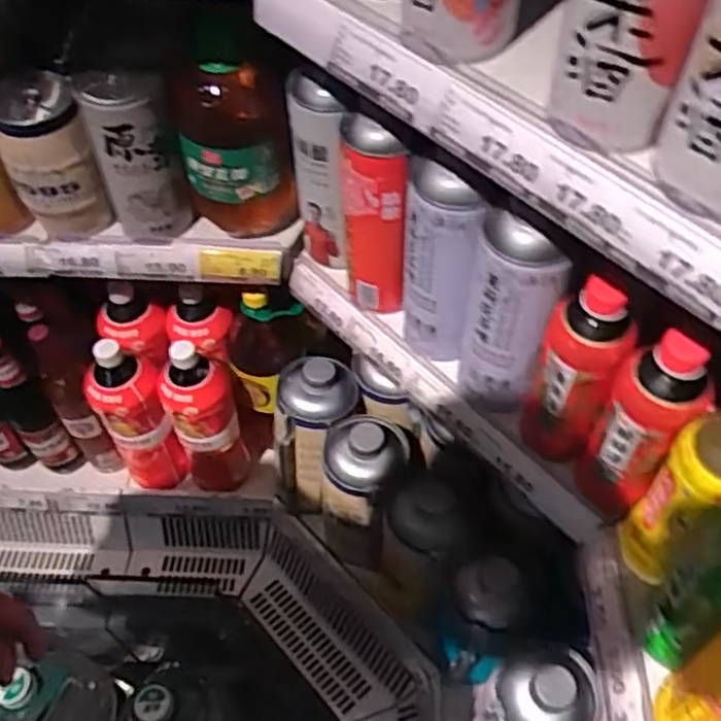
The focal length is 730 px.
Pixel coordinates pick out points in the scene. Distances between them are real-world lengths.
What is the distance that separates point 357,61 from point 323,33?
4.4 cm

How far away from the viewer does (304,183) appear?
74.0 centimetres

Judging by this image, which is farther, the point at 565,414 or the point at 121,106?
the point at 121,106

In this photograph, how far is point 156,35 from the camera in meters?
0.678

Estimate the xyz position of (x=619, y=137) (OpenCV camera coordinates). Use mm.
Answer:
(154, -132, 432)

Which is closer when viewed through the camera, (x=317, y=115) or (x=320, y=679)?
(x=317, y=115)

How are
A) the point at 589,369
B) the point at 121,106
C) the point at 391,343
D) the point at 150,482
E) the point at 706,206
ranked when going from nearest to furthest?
the point at 706,206, the point at 589,369, the point at 121,106, the point at 391,343, the point at 150,482

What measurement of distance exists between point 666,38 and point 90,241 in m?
0.643

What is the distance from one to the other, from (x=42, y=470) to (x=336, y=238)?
633mm

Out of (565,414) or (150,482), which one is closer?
(565,414)

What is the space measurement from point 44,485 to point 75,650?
27.1 cm

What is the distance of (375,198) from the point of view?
0.656 meters

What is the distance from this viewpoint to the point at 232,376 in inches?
39.04

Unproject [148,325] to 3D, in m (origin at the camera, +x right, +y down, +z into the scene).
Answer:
(-0.284, -0.046, 0.977)

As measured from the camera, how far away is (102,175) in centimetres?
79.5

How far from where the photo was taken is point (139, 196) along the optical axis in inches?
30.54

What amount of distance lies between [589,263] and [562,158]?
0.361 feet

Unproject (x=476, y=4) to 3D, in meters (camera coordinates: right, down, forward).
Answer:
(0.076, -0.233, 0.476)

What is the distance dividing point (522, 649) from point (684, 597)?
0.988 feet

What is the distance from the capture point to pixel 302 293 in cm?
83.3

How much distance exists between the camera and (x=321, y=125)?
0.654 metres

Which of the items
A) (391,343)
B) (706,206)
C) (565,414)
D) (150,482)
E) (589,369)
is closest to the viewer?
(706,206)

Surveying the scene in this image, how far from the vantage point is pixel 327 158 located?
2.253 ft
